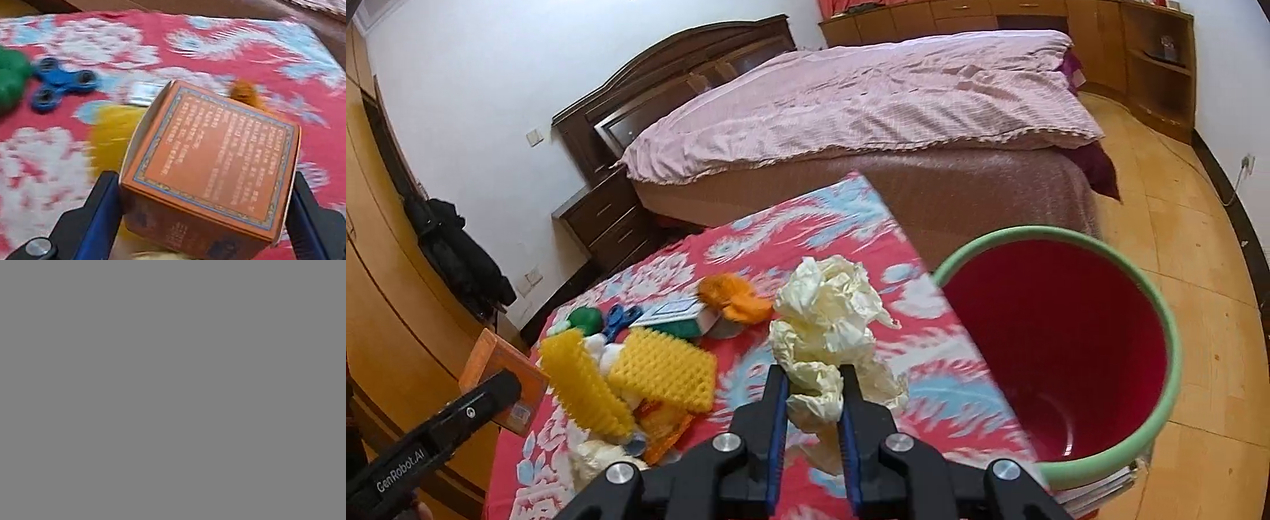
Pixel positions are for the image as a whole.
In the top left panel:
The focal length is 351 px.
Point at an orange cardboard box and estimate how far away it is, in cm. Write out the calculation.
Pixel: (210, 162)
Edge pixels: (127, 150), (287, 206)
Apparent span = √((287 - 127)² + (206 - 150)²) = 170 px
Physical span ≈ 5.0 cm
Depth = focal length × physical span / apparent span = 351 × 5.0 / 170 = 10.3 cm
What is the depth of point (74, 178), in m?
0.25
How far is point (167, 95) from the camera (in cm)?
11.3
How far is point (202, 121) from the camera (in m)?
0.11
